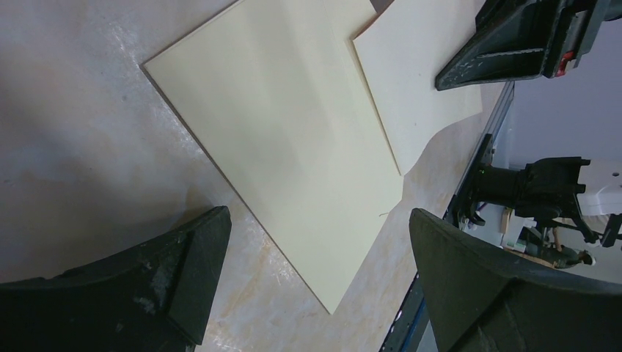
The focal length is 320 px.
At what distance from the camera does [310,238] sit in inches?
8.41

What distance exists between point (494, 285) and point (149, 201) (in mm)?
121

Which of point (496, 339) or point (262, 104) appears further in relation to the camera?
point (262, 104)

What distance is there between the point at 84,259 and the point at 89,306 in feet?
0.206

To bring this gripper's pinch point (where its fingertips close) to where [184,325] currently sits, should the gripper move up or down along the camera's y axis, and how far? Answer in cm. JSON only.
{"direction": "down", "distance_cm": 2.9}

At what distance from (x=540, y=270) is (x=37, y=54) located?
15.0 centimetres

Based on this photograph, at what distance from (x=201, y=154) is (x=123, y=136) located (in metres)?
0.032

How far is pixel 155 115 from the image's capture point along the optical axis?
0.120 metres

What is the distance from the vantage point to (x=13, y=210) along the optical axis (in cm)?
9.4

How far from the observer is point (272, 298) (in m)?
0.194

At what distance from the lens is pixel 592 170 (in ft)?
1.400

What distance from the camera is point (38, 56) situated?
9.2 cm

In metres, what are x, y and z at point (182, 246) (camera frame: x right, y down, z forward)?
(-0.043, 0.023, 0.101)

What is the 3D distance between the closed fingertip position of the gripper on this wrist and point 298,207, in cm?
5.0

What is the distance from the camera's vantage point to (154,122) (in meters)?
0.121

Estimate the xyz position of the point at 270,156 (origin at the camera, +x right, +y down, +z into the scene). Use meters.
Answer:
(-0.025, -0.010, 0.171)

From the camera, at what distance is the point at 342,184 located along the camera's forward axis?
0.760 feet

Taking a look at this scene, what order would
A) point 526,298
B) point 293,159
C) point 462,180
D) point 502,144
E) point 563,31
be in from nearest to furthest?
1. point 526,298
2. point 293,159
3. point 563,31
4. point 462,180
5. point 502,144

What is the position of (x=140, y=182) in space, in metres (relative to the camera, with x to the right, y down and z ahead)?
(-0.067, 0.002, 0.121)

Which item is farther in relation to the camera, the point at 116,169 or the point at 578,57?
the point at 578,57

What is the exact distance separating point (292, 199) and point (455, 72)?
0.576ft

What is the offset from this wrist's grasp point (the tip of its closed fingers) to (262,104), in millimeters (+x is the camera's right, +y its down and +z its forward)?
(-27, -55, 11)

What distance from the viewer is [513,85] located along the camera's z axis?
705 millimetres

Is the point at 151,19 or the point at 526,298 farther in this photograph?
the point at 151,19

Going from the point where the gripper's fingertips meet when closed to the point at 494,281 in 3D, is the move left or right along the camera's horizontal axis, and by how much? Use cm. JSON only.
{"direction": "right", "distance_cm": 4.3}

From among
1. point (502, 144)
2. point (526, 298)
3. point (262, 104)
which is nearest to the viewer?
point (526, 298)

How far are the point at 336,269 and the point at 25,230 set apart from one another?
7.56 inches
